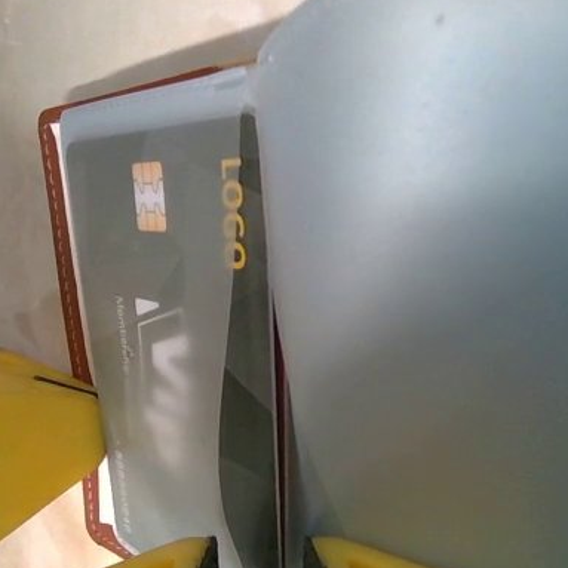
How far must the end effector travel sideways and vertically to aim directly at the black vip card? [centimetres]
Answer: left by 1.6cm / up by 5.3cm
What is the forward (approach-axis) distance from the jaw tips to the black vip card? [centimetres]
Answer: ~2.6cm
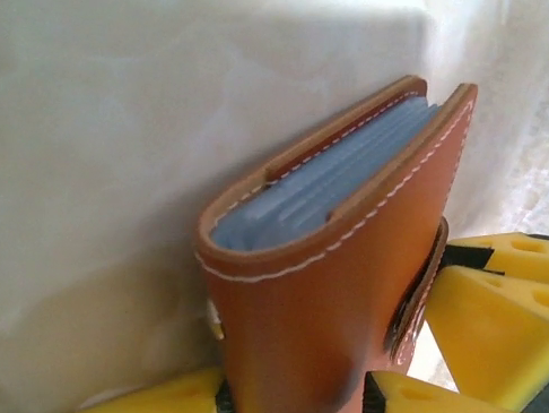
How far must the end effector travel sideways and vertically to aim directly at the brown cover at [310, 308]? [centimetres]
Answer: right by 0.1cm / up by 3.2cm
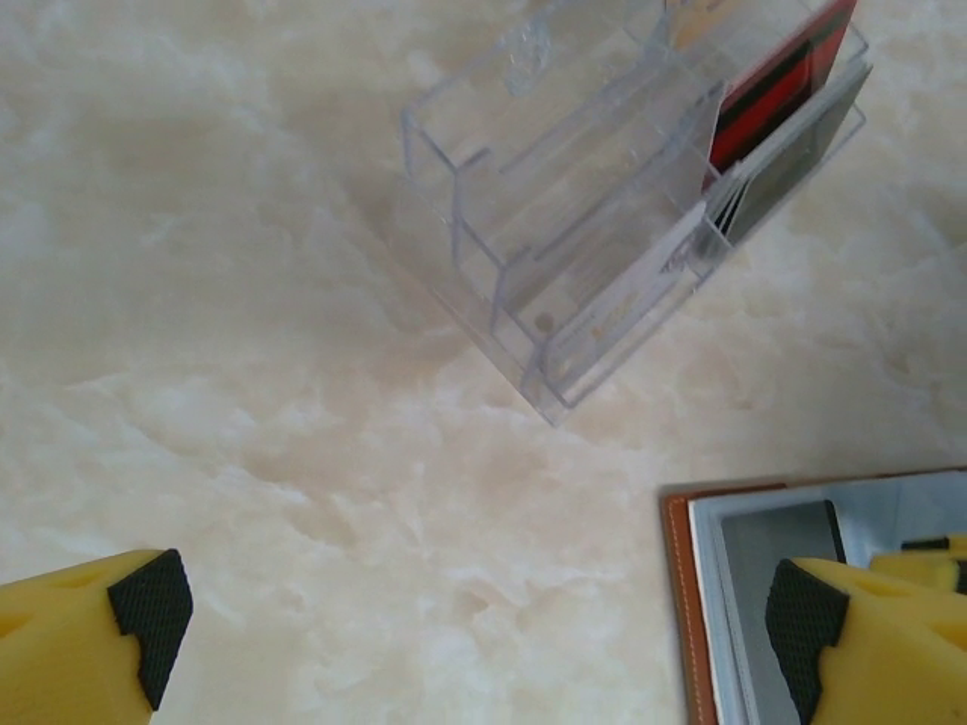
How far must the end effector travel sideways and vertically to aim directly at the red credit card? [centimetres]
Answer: right by 11.3cm / up by 6.8cm
